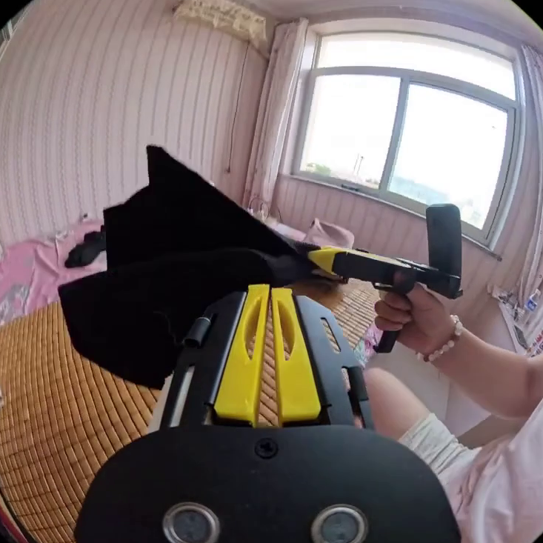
point (322,415) or point (370,225) farther away - point (370,225)
point (369,204) or point (333,221) farther away - point (333,221)
point (316,121) or point (201,105) farther away - point (316,121)
point (418,151) range from camera - 5 ft
